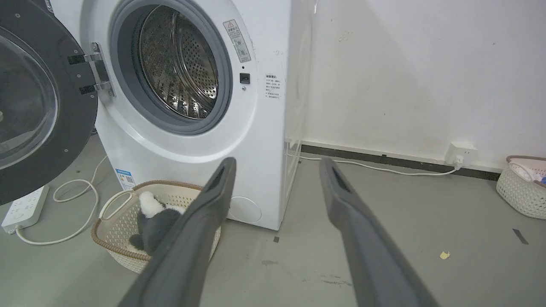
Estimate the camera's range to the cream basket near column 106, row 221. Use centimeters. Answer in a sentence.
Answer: The cream basket near column 106, row 221 appears at a camera distance of 54.4 cm.
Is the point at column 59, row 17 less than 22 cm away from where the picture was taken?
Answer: No.
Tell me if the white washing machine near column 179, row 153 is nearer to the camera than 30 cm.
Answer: No.
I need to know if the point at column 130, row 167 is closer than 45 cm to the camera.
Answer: No.
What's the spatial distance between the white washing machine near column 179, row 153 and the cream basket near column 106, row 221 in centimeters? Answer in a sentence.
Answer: From the white washing machine near column 179, row 153 to the cream basket near column 106, row 221 it is 25.5 cm.
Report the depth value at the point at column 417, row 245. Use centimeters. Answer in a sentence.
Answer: The point at column 417, row 245 lies at roughly 64.7 cm from the camera.
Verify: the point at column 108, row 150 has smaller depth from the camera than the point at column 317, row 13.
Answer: Yes.
